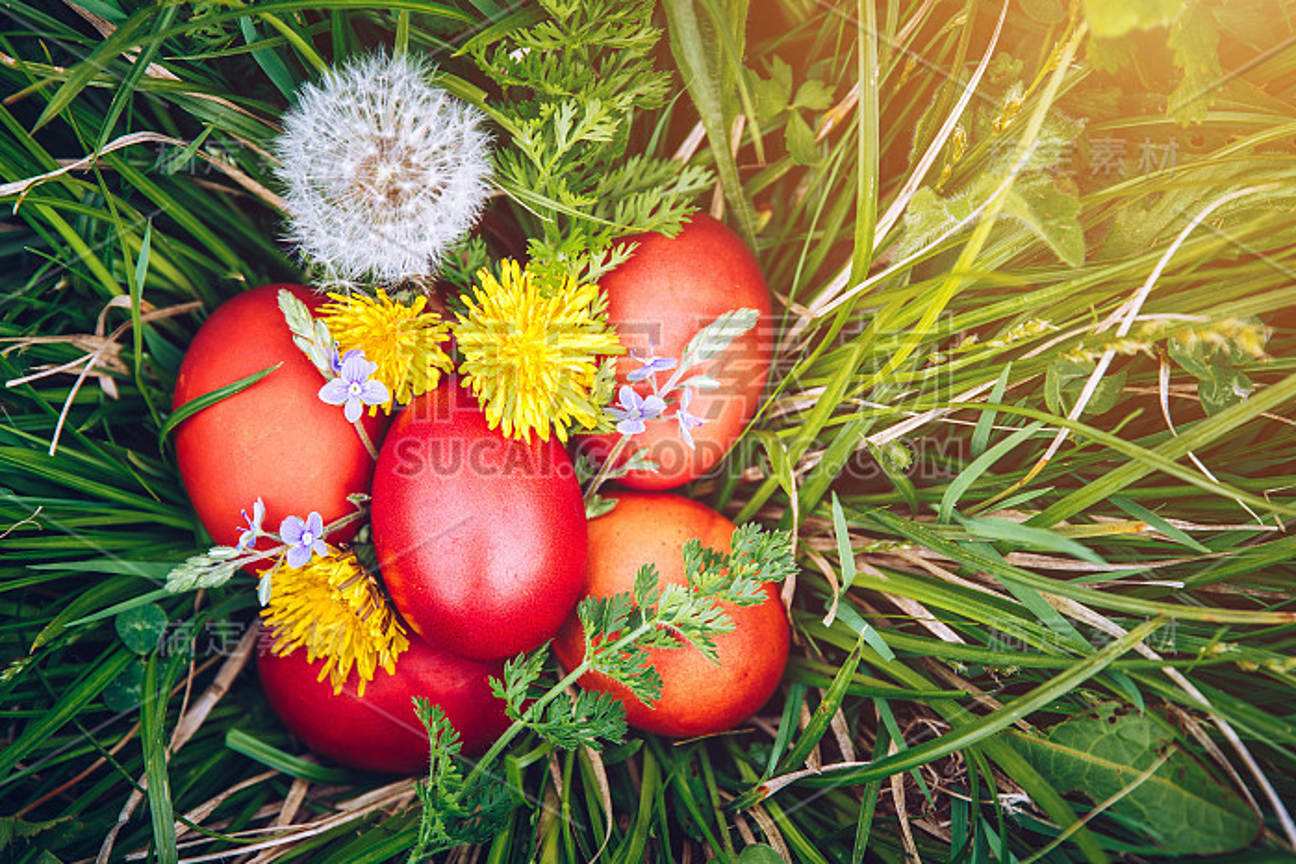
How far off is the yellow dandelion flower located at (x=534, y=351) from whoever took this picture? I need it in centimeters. 16.8 cm.
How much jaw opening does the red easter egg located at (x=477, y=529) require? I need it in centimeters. It measures about 4.3 cm.
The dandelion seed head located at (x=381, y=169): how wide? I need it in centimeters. I'd put it at 4.4 cm.
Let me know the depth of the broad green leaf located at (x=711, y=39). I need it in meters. Looks like 0.180 m.
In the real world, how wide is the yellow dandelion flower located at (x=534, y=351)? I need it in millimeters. Close to 36 mm.
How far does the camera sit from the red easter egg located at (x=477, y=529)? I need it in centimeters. About 17.6 cm.
